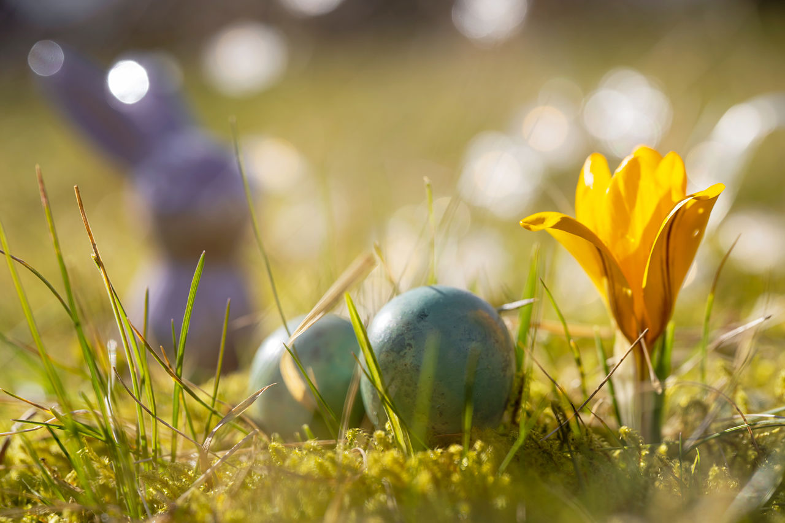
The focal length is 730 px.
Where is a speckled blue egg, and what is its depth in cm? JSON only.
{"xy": [453, 349], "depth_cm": 12.0}
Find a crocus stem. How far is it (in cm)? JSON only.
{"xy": [649, 395], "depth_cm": 13.2}
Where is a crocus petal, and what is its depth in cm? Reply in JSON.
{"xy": [674, 256], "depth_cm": 12.3}
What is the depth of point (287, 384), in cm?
13.6
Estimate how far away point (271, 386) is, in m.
0.138
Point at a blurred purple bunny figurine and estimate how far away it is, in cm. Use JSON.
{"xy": [165, 189], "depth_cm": 21.7}
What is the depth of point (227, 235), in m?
0.226
